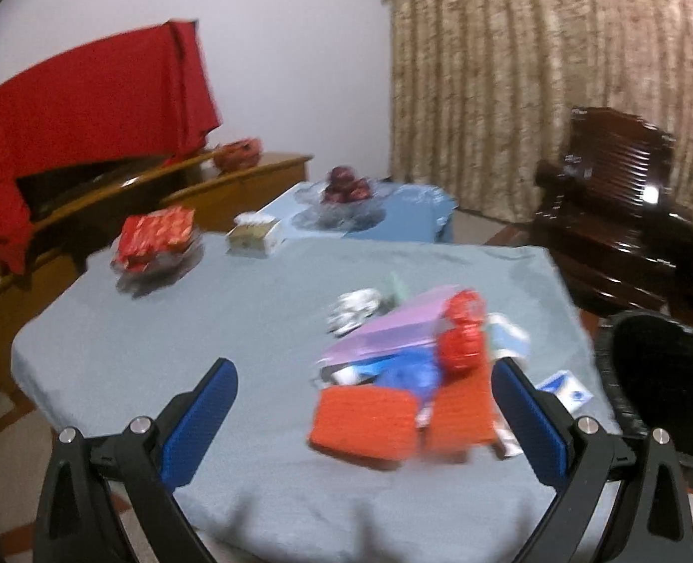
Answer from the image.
Prompt: How far away does the surface at (515, 162) sit from the point where this was shot (centimetres)?
Response: Roughly 189.4 cm.

Prompt: Please estimate how far the surface at (531, 366) lies from the surface at (587, 425). (Unit: centimetres)
Response: Straight line: 35.5 cm.

Prompt: Is the surface at (425, 19) further back in the scene than the surface at (207, 259)? Return a boolean.
Response: true

Prompt: Which is closest to the camera between the surface at (587, 425) and the surface at (507, 490)?
Response: The surface at (587, 425), it seems.

Prompt: Tell me the distance from the viewpoint to the surface at (153, 189). (Unit: centimetres)
Response: I'd estimate 108.9 cm.

Prompt: What's the range from the camera to the surface at (531, 366) (centimetres)?
Response: 35.1 cm or so.

